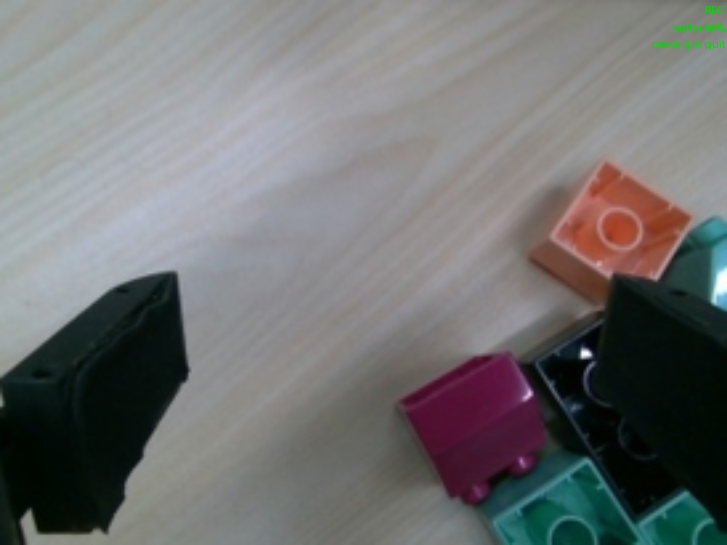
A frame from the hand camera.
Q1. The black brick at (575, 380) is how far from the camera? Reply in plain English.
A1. The image puts the black brick at (575, 380) at a depth of 13.7 centimeters.

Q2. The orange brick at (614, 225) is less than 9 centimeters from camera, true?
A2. No

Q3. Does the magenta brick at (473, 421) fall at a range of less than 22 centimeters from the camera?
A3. Yes

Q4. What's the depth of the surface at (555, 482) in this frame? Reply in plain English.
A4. The surface at (555, 482) lies at roughly 13.2 centimeters from the camera.

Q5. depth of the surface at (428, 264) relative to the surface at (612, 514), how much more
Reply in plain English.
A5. Taking the surface at (612, 514) as the reference, the surface at (428, 264) is farther away by 3.5 centimeters.

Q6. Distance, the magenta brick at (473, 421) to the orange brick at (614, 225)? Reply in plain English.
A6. Taking depth into account, the magenta brick at (473, 421) and the orange brick at (614, 225) are 7.3 centimeters apart.

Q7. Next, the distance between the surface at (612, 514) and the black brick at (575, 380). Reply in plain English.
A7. The distance separating the surface at (612, 514) and the black brick at (575, 380) is roughly 3.5 centimeters.

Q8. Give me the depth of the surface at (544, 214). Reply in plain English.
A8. The estimated depth of the surface at (544, 214) from the camera is 17.0 centimeters.

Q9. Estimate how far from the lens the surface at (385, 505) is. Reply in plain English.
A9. Judging by eye, the surface at (385, 505) is 15.1 centimeters from the camera.

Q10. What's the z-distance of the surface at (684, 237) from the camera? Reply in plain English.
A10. Judging by eye, the surface at (684, 237) is 14.3 centimeters from the camera.

